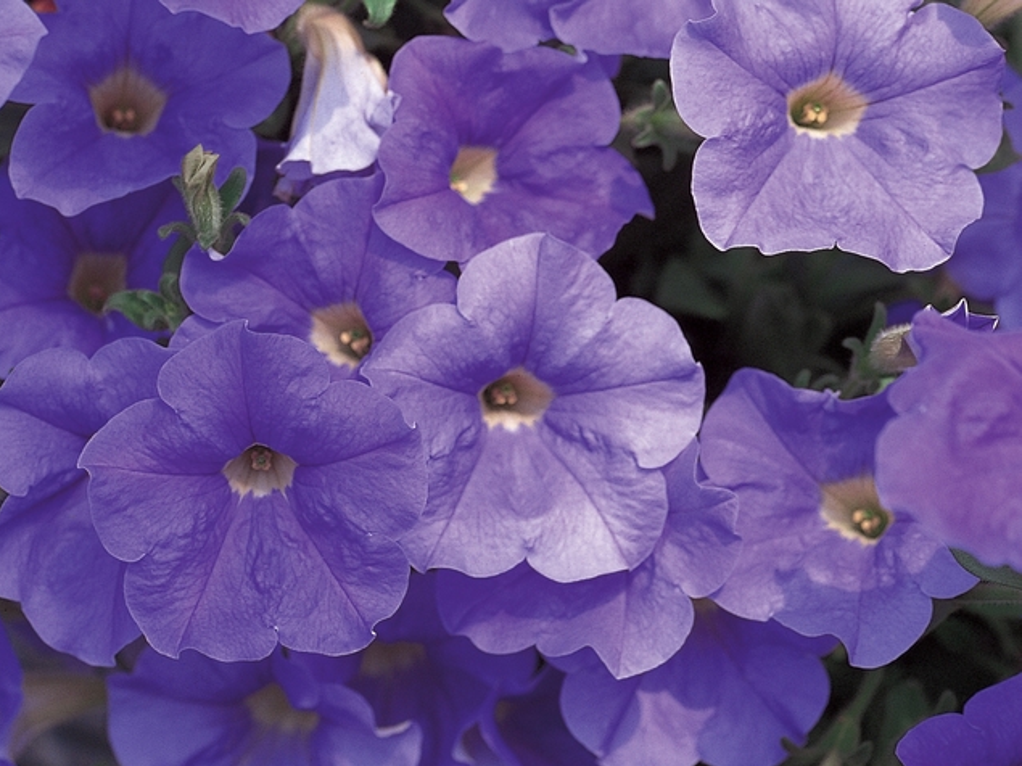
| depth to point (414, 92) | 12.6 inches |
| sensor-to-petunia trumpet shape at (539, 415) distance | 12.9 inches |
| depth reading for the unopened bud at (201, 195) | 12.0 inches |
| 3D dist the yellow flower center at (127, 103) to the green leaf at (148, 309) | 1.8 inches |
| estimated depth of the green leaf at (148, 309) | 12.8 inches |
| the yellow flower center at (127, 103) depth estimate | 13.6 inches |
